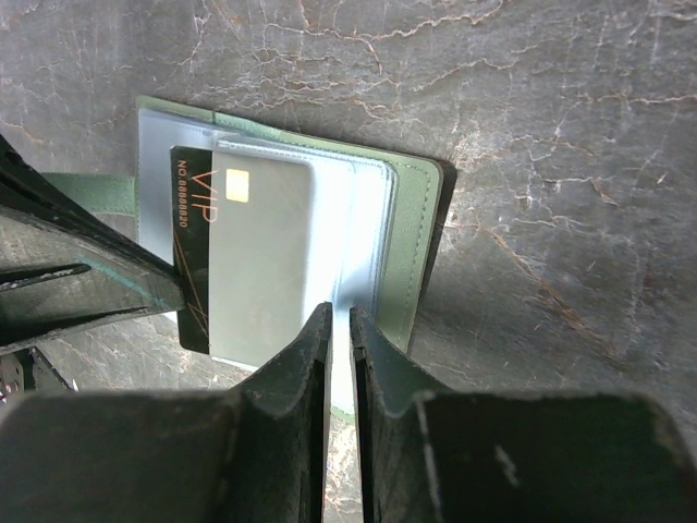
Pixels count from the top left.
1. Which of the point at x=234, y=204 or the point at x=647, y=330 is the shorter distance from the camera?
point at x=647, y=330
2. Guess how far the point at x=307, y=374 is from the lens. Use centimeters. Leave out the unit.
8.6
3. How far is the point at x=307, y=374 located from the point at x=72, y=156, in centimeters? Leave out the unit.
24.8
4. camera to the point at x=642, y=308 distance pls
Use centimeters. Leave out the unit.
10.7
